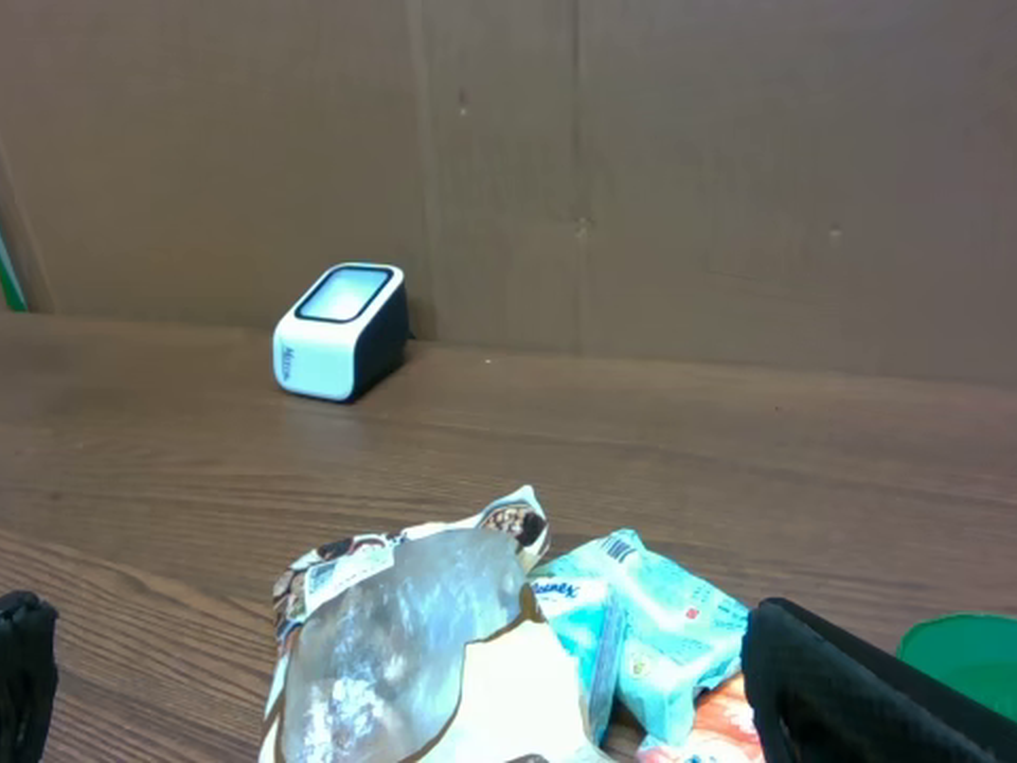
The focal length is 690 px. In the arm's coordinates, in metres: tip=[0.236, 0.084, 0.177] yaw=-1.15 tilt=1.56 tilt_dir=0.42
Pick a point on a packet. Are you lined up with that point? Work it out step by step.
Packet: pixel (687, 622)
Where the gripper would land if lowered straight down: below the image
Offset right in the image ≈ 0.104 m
Offset up in the image ≈ 0.157 m
Image right, in the arm's axes = (cos(yaw), sin(yaw)) = (cos(-1.15), sin(-1.15)) = (0.408, -0.913)
Image up, in the arm's axes = (-sin(yaw), cos(yaw)) = (0.913, 0.408)
Move = offset right × image right + offset up × image up = 0.104 × (0.408, -0.913) + 0.157 × (0.913, 0.408) = (0.186, -0.031) m
New position = tip + move = (0.236, 0.084) + (0.186, -0.031) = (0.422, 0.053) m
Length of the move = √(0.186² + (-0.031)²) = 0.189 m
Lined up (within 0.02 m)? 0.189 ≥ 0.02, so no
